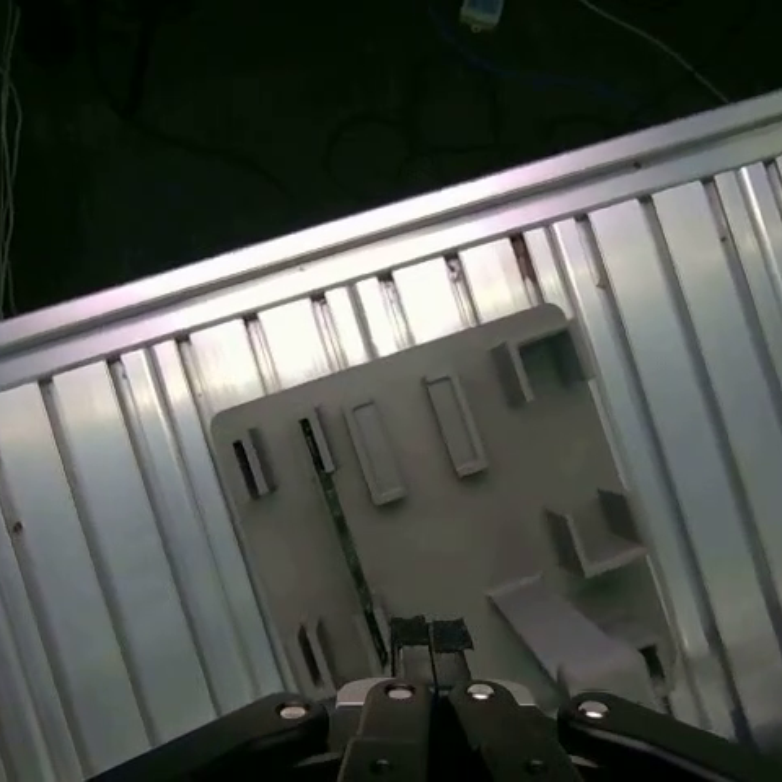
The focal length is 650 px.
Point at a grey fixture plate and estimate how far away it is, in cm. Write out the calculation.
Location: (460, 447)
Edges: (269, 608), (624, 496)
Size in pixels = √((624 - 269)² + (608 - 496)²) = 372 px
Actual size ≈ 19.9 cm
Depth = focal length · actual size / size in pixels = 650 · 19.9 / 372 = 34.8 cm
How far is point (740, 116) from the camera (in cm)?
37.5
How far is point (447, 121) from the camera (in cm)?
119.5
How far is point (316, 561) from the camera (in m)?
0.353
